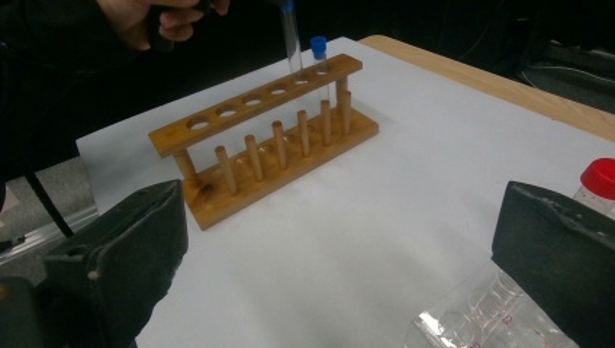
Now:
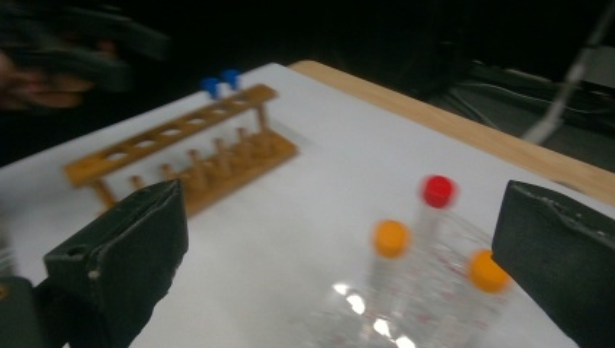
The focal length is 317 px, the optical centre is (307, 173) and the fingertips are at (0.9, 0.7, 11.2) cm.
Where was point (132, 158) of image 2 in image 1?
[216, 128]
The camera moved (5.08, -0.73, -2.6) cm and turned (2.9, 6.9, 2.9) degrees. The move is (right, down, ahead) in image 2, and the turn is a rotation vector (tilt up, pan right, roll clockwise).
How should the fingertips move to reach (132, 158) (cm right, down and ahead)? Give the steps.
Same point in image 1: (216, 128)
Lens distortion: small
Without the rotation = (216, 128) rotated by (-2.9, -6.9, -2.9) degrees = (172, 148)
Shift in x = 172 - 132 = 40 px
Pixels from centre = 172 - 307 = -135 px
Depth = (focal length · move right - pixels from centre · move ahead) / shift = (317 · 5.08 - (-135) · (-2.6)) / 40 = (1610.36 - 351) / 40 = 1259.36 / 40 = 31.5 cm
Right of the camera = (x - centre x) · depth / focal length = (132 - 307) · 31.5 / 317 = -17.4 cm
Down from the camera = (y - centre y) · depth / focal length = (158 - 173) · 31.5 / 317 = -1.5 cm
Offset = (right, down, depth) - fingertips = (-17.4, -1.5, 31.5) - (0.9, 0.7, 11.2) = (-18.3, -2.2, 20.3) cm
Is that point where the fingertips would close? no
